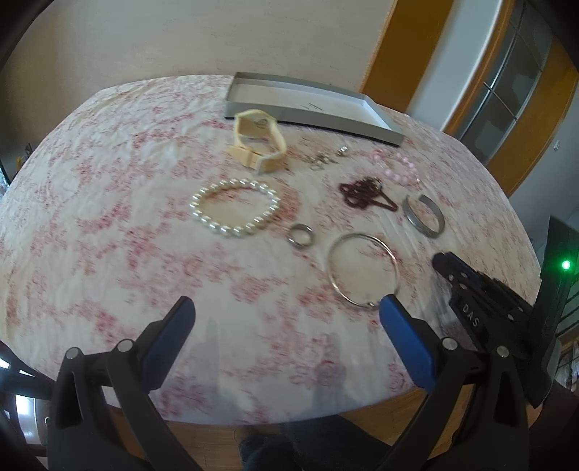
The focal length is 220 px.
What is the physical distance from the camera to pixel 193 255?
15.3 cm

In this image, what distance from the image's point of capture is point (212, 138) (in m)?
0.239

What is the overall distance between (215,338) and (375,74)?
0.637 metres

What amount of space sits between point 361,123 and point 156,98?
1.194 feet

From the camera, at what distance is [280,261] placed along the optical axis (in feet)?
0.545

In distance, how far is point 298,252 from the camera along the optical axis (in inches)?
6.84

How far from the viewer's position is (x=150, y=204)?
0.169 meters

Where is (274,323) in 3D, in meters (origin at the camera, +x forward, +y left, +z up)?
(0.138, 0.009, -0.057)

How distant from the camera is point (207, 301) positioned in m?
0.137

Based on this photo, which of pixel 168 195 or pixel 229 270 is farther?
pixel 168 195

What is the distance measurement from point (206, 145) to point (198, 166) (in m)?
0.040

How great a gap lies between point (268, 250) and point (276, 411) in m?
0.116

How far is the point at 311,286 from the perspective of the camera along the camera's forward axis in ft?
0.522

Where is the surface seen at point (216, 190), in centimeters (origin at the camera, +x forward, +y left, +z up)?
(18.8, 6.4, 4.1)

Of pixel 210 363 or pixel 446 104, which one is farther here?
pixel 446 104

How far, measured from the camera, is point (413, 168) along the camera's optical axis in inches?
11.39

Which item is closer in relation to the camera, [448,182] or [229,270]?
[229,270]

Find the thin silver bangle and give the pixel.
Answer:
(364,270)
